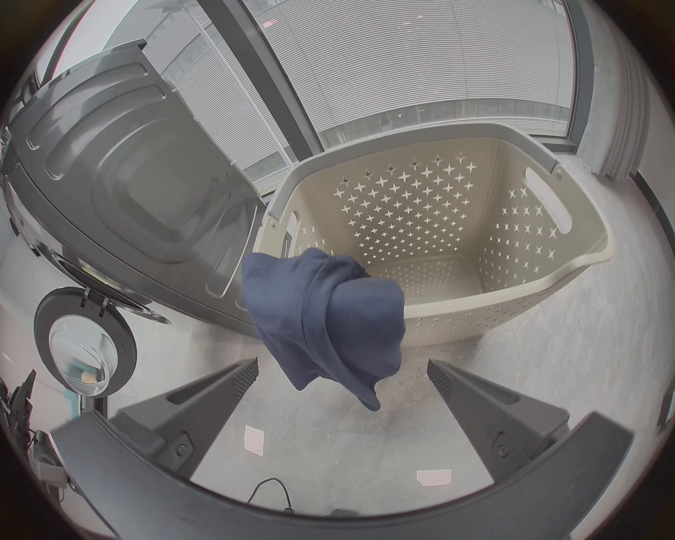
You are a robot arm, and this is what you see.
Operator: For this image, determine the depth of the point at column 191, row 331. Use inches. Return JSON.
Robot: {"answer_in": 27.7}
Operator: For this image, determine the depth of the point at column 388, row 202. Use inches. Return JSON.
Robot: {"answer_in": 13.1}
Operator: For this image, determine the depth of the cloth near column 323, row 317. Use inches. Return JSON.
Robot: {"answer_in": 4.7}
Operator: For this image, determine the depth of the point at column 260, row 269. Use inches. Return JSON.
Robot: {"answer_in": 6.8}
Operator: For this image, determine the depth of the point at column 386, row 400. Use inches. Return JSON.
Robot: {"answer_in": 13.8}
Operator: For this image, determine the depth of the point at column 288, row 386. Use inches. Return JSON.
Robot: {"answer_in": 17.5}
